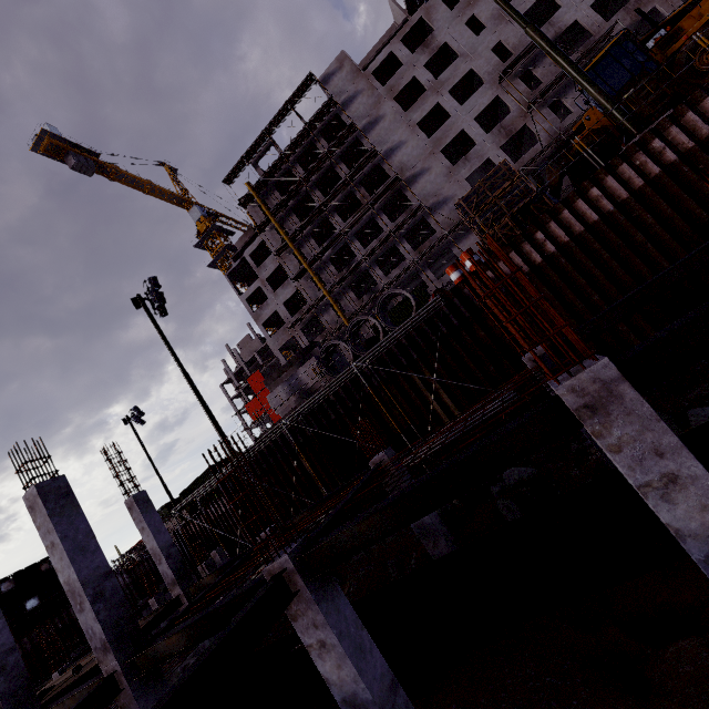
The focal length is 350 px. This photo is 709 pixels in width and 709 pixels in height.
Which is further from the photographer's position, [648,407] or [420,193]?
[420,193]

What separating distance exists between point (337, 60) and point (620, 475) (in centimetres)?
4876

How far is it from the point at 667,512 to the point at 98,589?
994 cm

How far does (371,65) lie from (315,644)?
158ft

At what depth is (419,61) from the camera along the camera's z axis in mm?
36250

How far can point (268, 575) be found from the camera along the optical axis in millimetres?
5496

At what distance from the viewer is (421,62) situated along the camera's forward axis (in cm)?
3619

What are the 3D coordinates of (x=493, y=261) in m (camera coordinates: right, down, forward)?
(1.62, -1.08, 4.13)

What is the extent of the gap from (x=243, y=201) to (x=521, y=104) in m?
31.2

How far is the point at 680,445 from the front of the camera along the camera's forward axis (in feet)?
11.6

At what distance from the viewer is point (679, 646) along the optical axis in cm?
583

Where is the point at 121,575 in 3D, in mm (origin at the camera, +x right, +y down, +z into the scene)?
(-21790, 20651, 33125)

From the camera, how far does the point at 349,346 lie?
51.1 feet

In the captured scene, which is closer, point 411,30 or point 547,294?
point 547,294

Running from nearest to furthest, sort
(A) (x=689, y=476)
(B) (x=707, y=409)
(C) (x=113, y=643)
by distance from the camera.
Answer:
1. (A) (x=689, y=476)
2. (C) (x=113, y=643)
3. (B) (x=707, y=409)

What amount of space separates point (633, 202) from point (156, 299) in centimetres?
2238

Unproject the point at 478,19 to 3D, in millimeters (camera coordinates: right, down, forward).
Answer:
(12555, -34061, 36031)

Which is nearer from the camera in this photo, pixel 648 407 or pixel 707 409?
pixel 648 407

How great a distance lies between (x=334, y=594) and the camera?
5551 mm

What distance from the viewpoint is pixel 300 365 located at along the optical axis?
67.3 ft

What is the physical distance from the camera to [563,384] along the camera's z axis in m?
3.88

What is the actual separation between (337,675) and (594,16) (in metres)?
47.4

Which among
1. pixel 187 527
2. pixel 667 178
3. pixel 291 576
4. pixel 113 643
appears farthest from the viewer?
pixel 187 527
